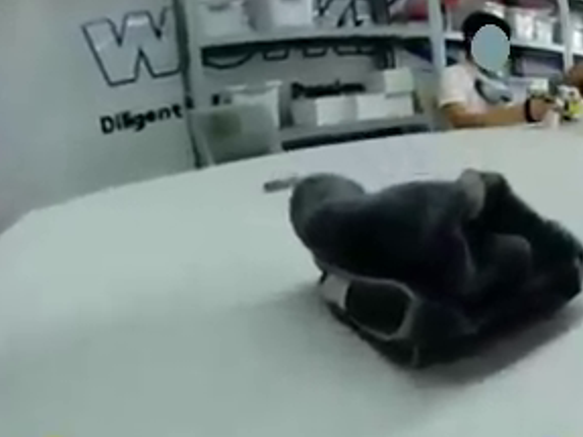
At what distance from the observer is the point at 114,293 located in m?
0.40

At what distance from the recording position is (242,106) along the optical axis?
4.896 ft

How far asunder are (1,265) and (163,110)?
2151mm

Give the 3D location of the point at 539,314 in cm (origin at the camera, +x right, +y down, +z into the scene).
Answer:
(18.0, 6.7, 26.6)

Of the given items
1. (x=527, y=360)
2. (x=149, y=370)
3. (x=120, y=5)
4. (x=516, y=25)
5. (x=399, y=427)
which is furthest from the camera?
(x=516, y=25)

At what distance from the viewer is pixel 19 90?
6.935 ft

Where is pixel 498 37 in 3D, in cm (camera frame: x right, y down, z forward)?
(90.3, -83.0, 161.5)

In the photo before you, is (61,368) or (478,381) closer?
(478,381)

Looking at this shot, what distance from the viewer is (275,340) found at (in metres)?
0.29

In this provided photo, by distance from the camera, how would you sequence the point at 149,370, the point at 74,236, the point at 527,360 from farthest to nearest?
the point at 74,236 > the point at 149,370 > the point at 527,360

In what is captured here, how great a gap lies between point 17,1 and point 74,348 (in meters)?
2.68

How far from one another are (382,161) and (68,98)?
2.19m

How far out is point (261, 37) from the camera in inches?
80.67

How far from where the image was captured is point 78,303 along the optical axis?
0.39 m

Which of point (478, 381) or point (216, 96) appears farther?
point (216, 96)

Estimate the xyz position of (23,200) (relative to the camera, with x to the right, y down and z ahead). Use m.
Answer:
(-1.654, -0.146, 2.245)

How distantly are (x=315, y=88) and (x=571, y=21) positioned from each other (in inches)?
120.66

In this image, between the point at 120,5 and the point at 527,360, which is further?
the point at 120,5

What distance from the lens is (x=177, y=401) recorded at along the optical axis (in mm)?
234

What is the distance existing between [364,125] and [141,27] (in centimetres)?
152.8

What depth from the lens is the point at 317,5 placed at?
2.76 metres

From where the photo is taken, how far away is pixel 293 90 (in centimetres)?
283.1

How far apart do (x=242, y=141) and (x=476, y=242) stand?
57.80 inches
